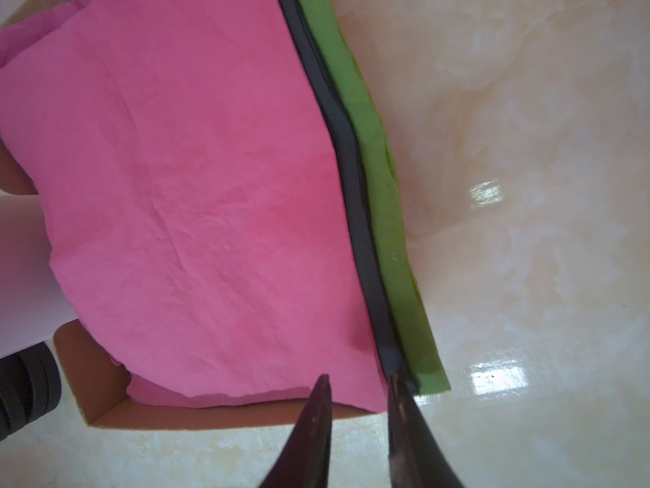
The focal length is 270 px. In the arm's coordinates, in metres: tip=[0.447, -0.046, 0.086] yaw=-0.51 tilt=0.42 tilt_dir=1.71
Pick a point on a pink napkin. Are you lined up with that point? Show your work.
Pink napkin: pixel (155, 109)
Spot straight below the gripper: (365, 370)
Gap right in the image ~ -0.102 m
Gap up in the image ~ 0.100 m
Image right, in the arm's axes = (cos(yaw), sin(yaw)) = (cos(-0.51), sin(-0.51)) = (0.873, -0.488)
Image up, in the arm's axes = (-sin(yaw), cos(yaw)) = (0.488, 0.873)
Move = gap right * image right + gap up * image up = -0.102 * (0.873, -0.488) + 0.100 * (0.488, 0.873) = (-0.040, 0.137) m
Target = tip + move = (0.447, -0.046) + (-0.040, 0.137) = (0.407, 0.091) m
Distance to move = sqrt((-0.040)**2 + 0.137**2) = 0.143 m
Lined up (within 0.02 m)? 0.143 >= 0.02, so no
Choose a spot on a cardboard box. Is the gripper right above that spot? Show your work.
Cardboard box: pixel (98, 380)
Spot straight below the gripper: (365, 370)
Gap right in the image ~ -0.182 m
Gap up in the image ~ -0.048 m
Image right, in the arm's axes = (cos(yaw), sin(yaw)) = (cos(-0.51), sin(-0.51)) = (0.873, -0.488)
Image up, in the arm's axes = (-sin(yaw), cos(yaw)) = (0.488, 0.873)
Move = gap right * image right + gap up * image up = -0.182 * (0.873, -0.488) + (-0.048) * (0.488, 0.873) = (-0.182, 0.047) m
Target = tip + move = (0.447, -0.046) + (-0.182, 0.047) = (0.265, 0.001) m
Distance to move = sqrt((-0.182)**2 + 0.047**2) = 0.188 m
Lined up (within 0.02 m)? 0.188 >= 0.02, so no
